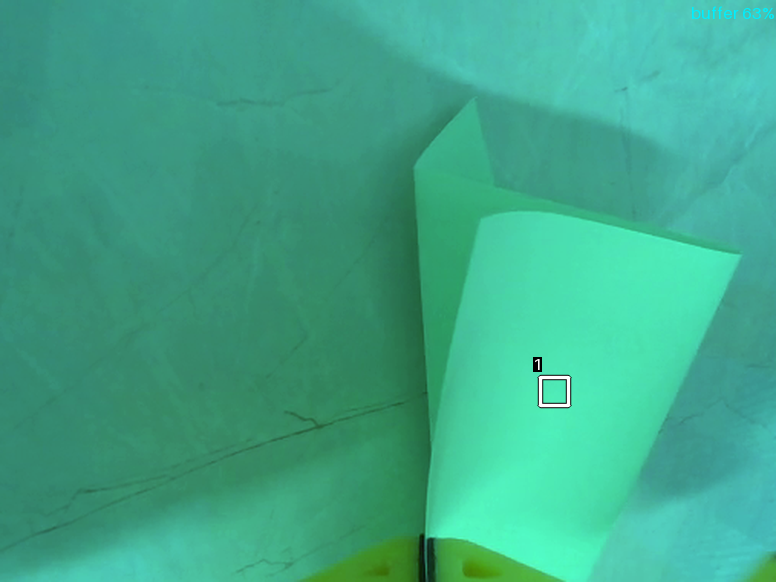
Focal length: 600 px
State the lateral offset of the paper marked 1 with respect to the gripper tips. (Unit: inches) Right: 1.0 in
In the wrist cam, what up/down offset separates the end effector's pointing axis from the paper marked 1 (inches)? Up: 0.5 in
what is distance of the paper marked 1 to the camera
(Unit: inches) Roughly 4.7 in
